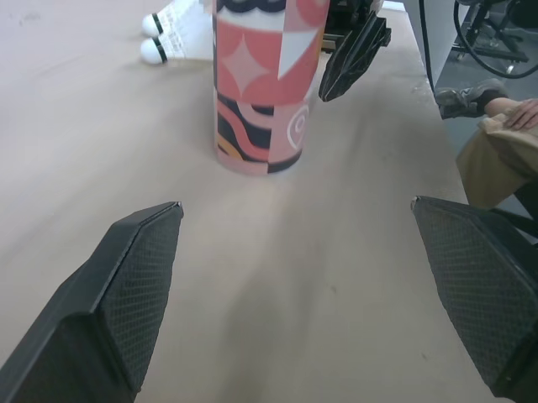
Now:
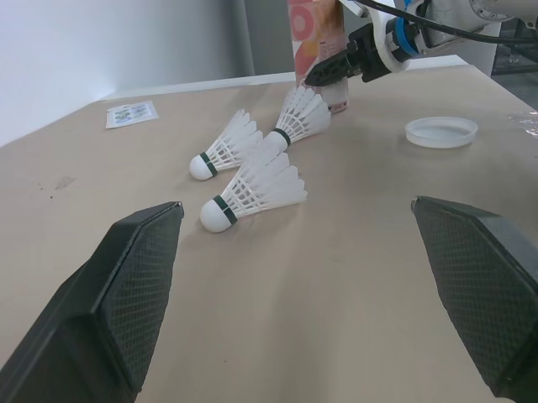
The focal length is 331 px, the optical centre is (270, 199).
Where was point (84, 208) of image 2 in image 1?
[45, 27]
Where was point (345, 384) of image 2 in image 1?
[195, 127]
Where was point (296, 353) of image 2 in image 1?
[174, 114]
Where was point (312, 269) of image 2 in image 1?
[204, 87]
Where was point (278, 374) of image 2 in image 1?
[159, 118]
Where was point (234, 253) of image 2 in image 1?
[156, 72]
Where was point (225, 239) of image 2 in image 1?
[153, 65]
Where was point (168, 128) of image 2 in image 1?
out of view
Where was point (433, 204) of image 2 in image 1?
on the gripper
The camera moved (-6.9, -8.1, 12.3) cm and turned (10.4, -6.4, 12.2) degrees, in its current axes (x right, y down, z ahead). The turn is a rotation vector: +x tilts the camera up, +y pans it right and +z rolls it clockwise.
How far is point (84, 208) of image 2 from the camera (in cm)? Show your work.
Same point in image 1: (45, 27)
Lens distortion: small
Corrected for the turn = (45, 27) rotated by (-10.4, 6.4, -12.2) degrees = (85, 146)
Disparity in y = 146 − 208 = -62 px
Pixels from centre = 146 − 199 = -53 px
Depth = (focal length × move down − pixels from centre × move ahead) ÷ disparity = (331 × (-8.1) − (-53) × 12.3) ÷ (-62) = (-2681.1 − (-651.9)) ÷ (-62) = -2029.2 ÷ (-62) = 32.7 cm
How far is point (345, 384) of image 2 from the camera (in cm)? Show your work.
Same point in image 1: (195, 127)
Lens distortion: small
Corrected for the turn = (195, 127) rotated by (-10.4, 6.4, -12.2) degrees = (227, 201)
Disparity in y = 201 − 384 = -183 px
Pixels from centre = 201 − 199 = 2 px
Depth = (focal length × move down − pixels from centre × move ahead) ÷ disparity = (331 × (-8.1) − 2 × 12.3) ÷ (-183) = (-2681.1 − 24.6) ÷ (-183) = -2705.7 ÷ (-183) = 14.8 cm
